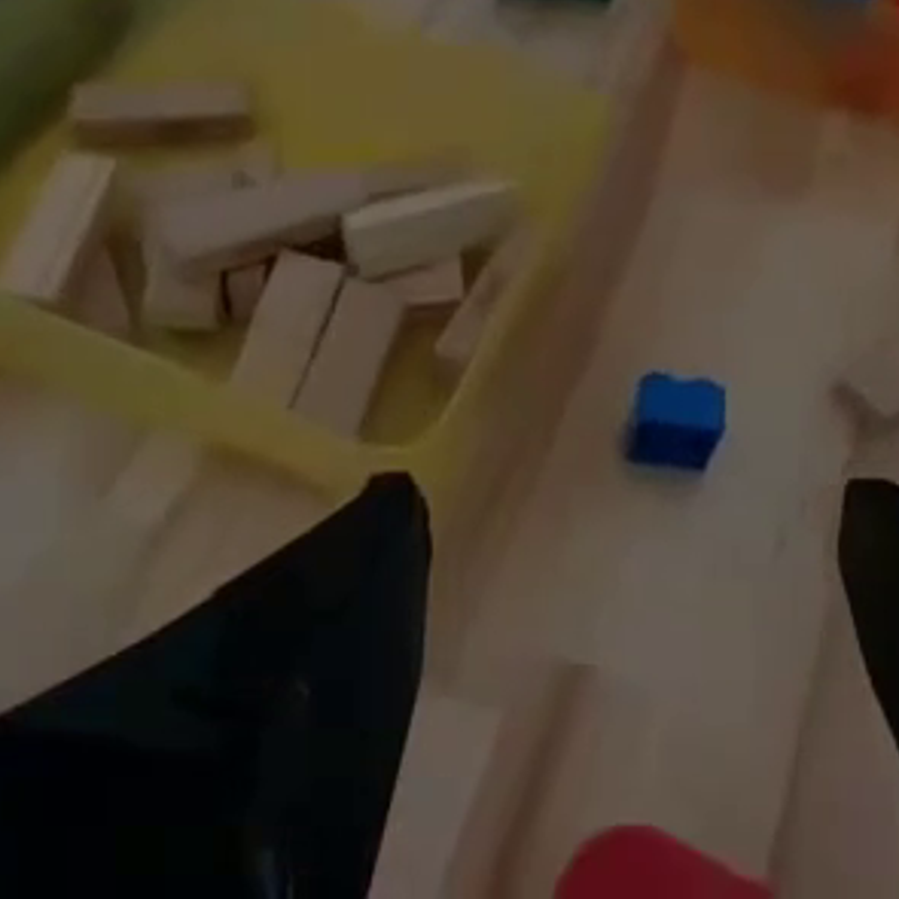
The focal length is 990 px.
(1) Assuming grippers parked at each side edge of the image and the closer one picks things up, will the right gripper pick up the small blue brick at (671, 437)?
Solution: yes
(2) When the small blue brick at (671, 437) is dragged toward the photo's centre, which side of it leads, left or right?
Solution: left
